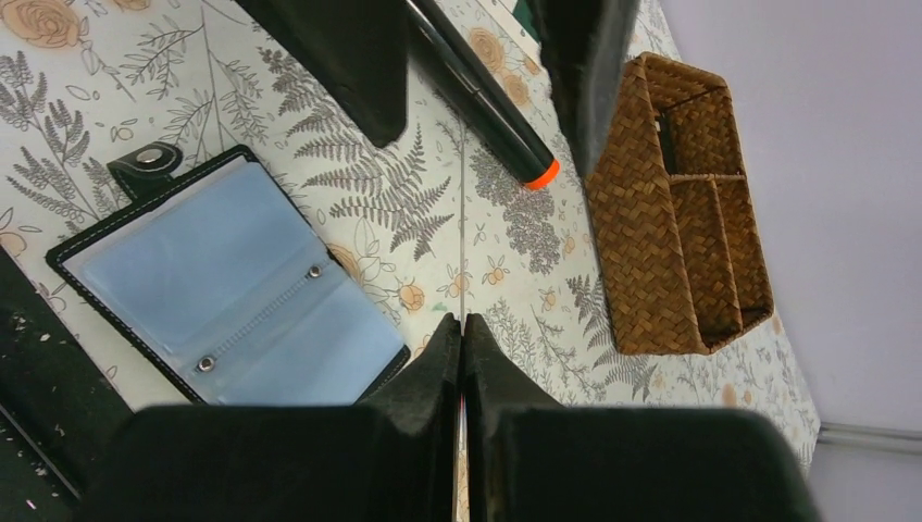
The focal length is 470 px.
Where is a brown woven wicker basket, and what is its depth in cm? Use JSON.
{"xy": [667, 189], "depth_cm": 37.7}
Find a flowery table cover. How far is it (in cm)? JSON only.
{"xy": [129, 73], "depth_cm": 22.6}
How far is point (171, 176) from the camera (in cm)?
23.0
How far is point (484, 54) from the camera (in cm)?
38.7
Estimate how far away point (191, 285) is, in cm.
22.3
